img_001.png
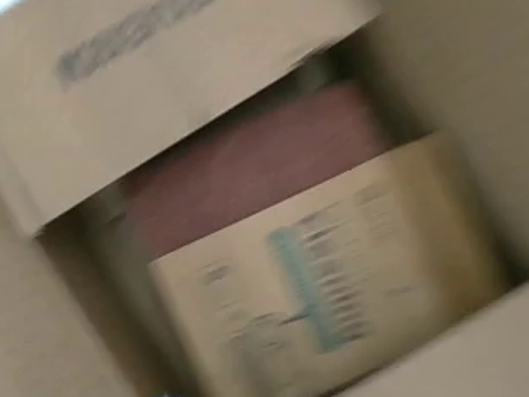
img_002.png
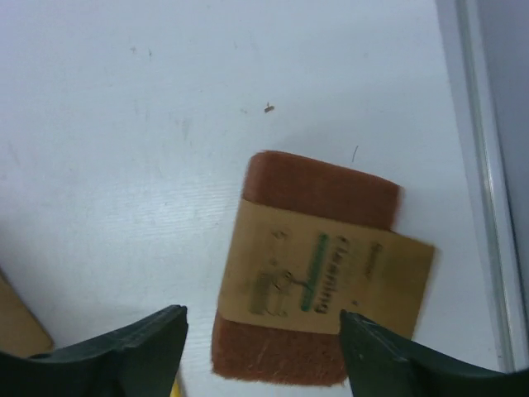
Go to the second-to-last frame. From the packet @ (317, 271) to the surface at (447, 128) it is 69 millimeters.
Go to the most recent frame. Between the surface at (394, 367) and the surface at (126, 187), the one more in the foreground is the surface at (394, 367).
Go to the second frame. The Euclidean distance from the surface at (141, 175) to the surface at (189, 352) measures 165 millimeters.
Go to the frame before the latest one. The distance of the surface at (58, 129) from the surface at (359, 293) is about 121 millimeters.
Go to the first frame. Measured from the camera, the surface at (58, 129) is 228 millimeters away.
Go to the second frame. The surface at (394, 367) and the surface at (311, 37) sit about 254 millimeters from each other.
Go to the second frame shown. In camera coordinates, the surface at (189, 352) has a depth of 294 millimeters.
